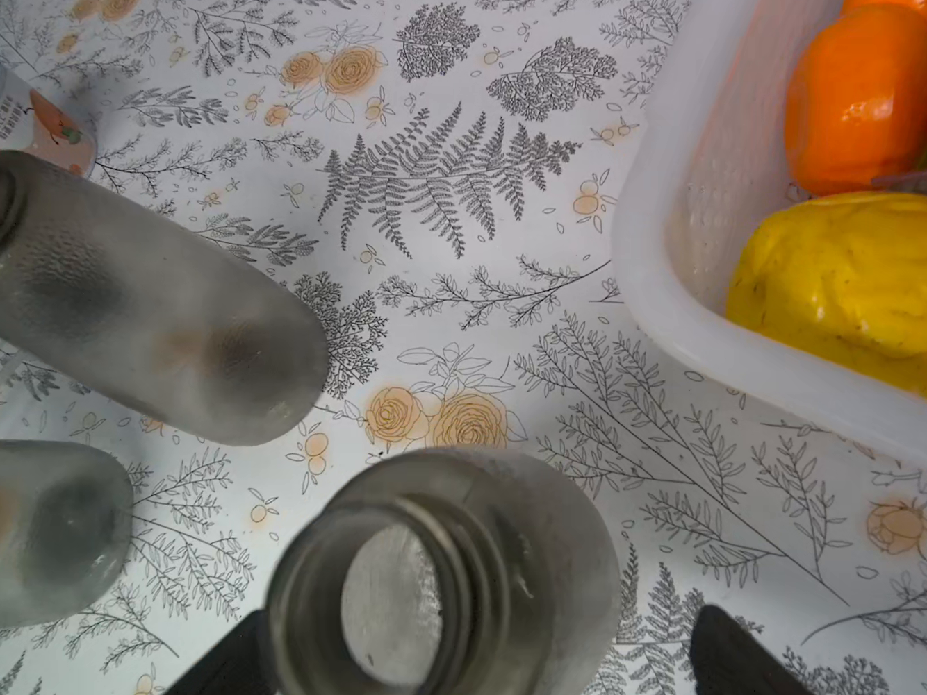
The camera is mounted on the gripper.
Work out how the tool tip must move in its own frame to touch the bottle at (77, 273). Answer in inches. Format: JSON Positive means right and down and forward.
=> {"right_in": -4.9, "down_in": -1.9, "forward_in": 3.0}
